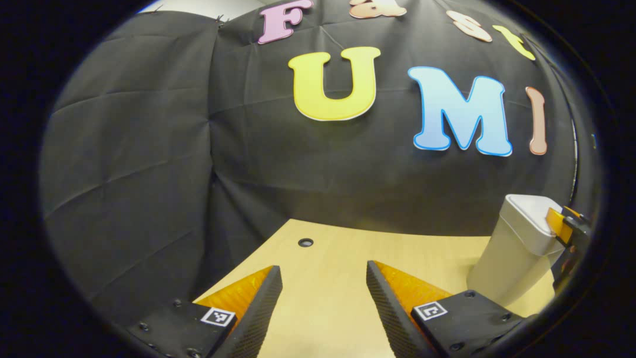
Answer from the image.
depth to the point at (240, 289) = 4.0 inches
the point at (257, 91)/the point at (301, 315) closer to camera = the point at (301, 315)
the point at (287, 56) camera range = 25.9 inches
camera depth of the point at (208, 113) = 33.4 inches
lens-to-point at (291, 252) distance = 25.4 inches
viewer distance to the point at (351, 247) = 26.2 inches
